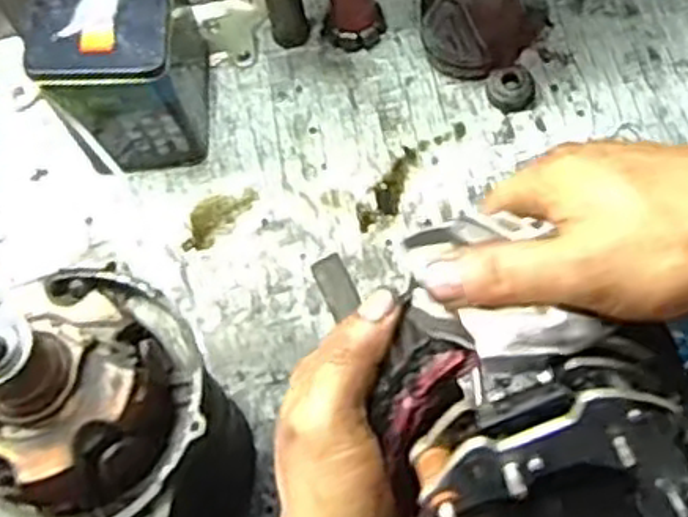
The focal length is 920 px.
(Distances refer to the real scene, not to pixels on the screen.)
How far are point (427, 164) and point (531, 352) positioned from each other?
1.328 feet

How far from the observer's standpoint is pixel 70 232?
730 millimetres

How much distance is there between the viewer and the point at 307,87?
0.76m

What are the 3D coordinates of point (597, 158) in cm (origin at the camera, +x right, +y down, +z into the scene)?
(9.7, -3.8, 34.2)

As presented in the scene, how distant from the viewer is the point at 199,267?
0.70 metres

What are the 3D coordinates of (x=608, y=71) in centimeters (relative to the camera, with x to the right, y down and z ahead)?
(21.8, -15.4, 73.2)

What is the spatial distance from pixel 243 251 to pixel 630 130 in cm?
31.1

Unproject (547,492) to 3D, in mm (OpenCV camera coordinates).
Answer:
(80, 91, 365)

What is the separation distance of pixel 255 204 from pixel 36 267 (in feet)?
0.55

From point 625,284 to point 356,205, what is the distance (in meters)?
0.41

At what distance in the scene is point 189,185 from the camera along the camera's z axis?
0.73 meters

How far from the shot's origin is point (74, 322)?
0.46 metres

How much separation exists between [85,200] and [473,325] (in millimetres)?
474

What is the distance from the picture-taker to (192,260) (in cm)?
70.8

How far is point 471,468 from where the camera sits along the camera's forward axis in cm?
32.8

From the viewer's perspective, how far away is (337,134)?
0.74 m

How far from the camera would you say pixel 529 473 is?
1.082 feet
